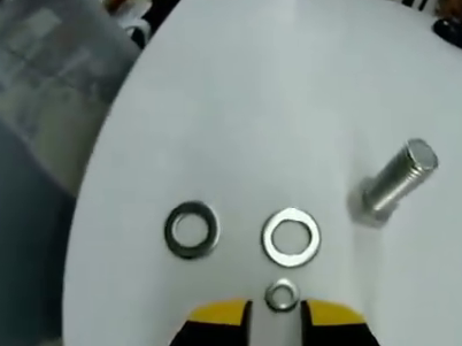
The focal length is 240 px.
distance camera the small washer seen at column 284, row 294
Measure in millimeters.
129
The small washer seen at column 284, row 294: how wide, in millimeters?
19
